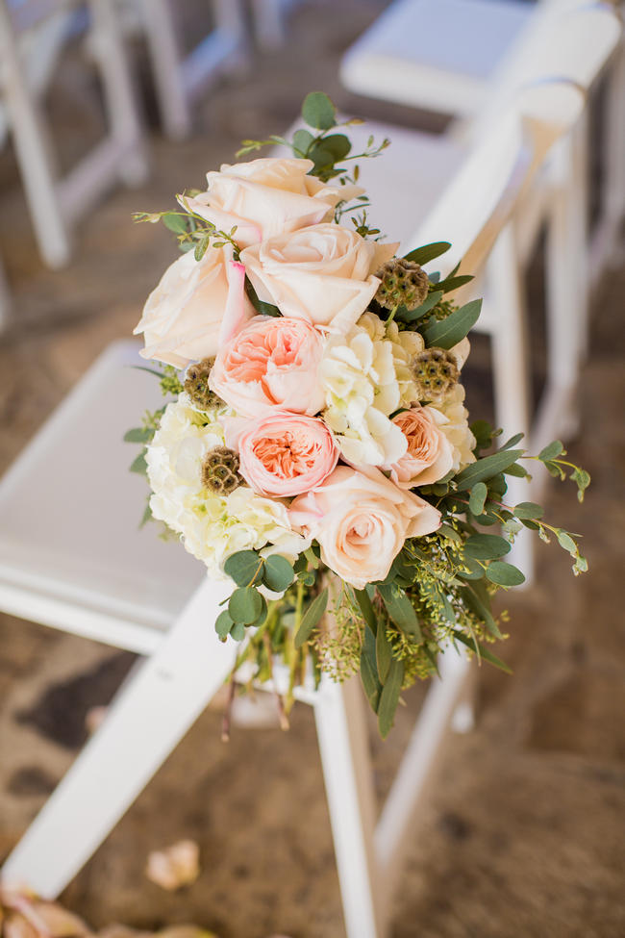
how far is it the white hydrangea located at [205, 507] to the floral bouquet located at [328, 429] -> Approx. 0.100 metres
Estimate the distance between the camera and the blush pink rose located at [265, 197]. -> Approx. 0.878 metres
At what distance from the camera does the white hydrangea located at [205, 507] appear? -> Approx. 0.897 metres
